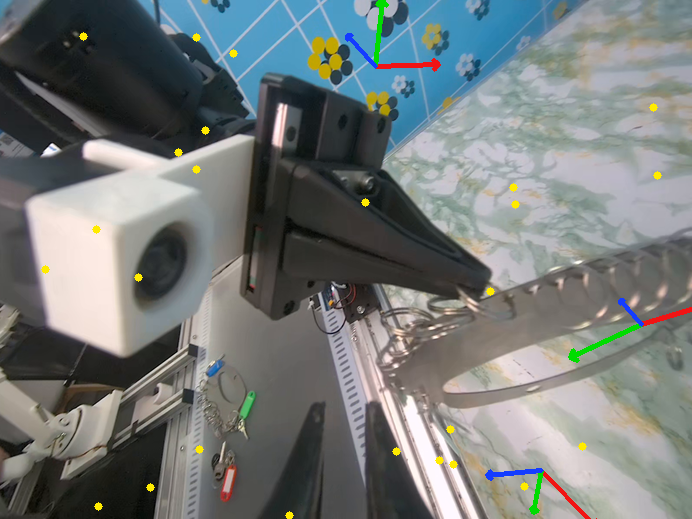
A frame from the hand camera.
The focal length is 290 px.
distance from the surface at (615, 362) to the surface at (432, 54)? 65.8 centimetres
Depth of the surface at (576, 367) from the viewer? 34.9 centimetres
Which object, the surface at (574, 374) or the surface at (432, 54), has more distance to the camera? The surface at (432, 54)
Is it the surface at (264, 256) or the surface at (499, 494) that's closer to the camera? The surface at (264, 256)
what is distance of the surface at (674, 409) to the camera 29.3 centimetres
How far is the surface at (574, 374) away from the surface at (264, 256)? 39.0 centimetres
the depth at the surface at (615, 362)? 33.0 centimetres
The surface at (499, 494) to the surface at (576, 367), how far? 16.3 centimetres
